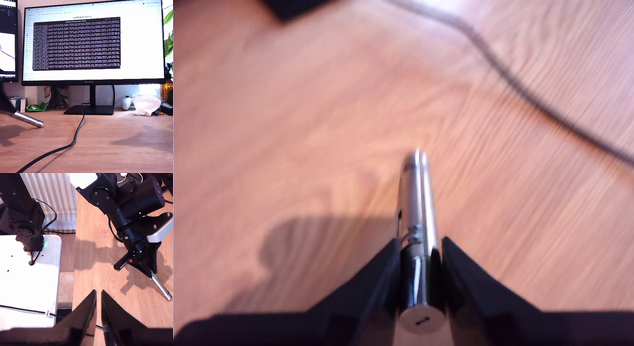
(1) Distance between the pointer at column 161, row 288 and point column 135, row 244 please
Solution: 15.5 cm
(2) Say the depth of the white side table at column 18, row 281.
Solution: 48.4 cm
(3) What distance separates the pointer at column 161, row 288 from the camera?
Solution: 41.8 cm
